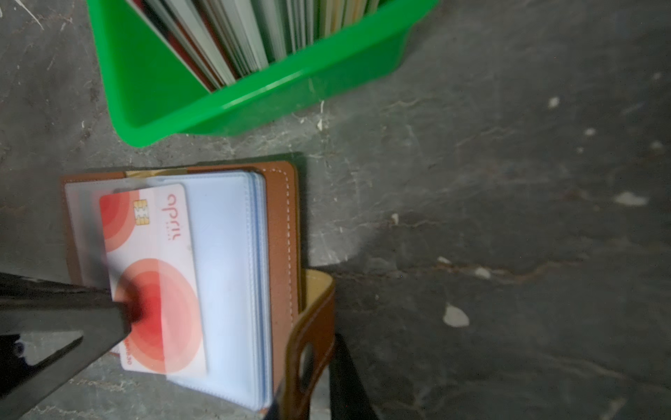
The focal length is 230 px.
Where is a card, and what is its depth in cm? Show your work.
Position in the image: (145, 216)
Edges: (141, 189), (164, 374)
Size in pixels = √((164 - 141)² + (374 - 189)²) = 186 px
True size ≈ 8.7 cm
Distance from the camera = focal length × true size / size in pixels = 230 × 8.7 / 186 = 10.8 cm
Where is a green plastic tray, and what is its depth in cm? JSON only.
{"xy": [159, 102], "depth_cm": 7.8}
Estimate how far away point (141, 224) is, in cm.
11.4
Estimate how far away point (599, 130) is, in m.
0.065
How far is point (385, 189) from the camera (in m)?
0.085
